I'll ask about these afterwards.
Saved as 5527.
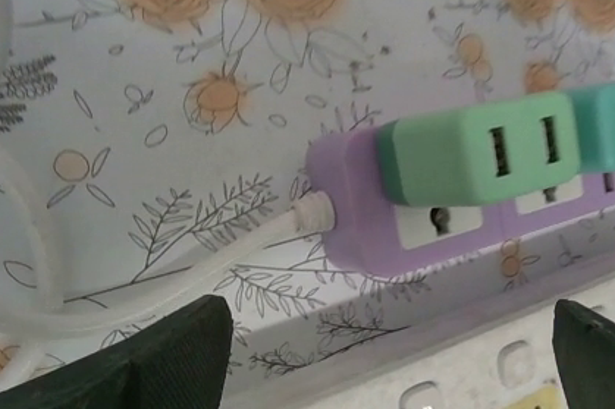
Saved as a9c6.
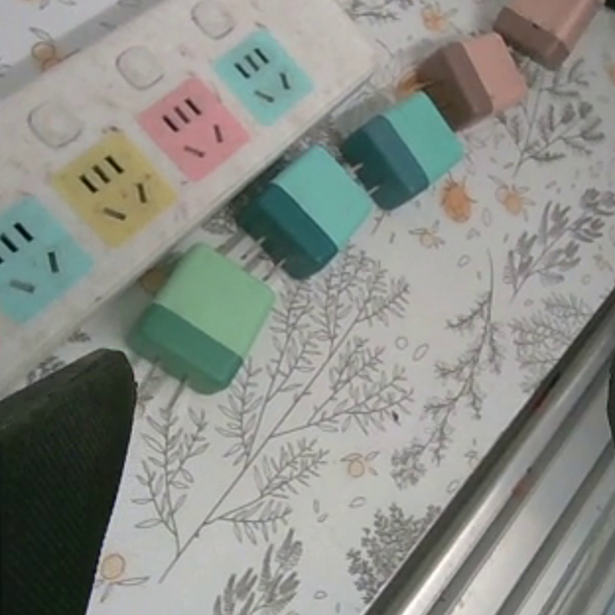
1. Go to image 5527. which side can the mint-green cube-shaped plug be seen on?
Right.
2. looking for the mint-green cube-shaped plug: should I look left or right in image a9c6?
Left.
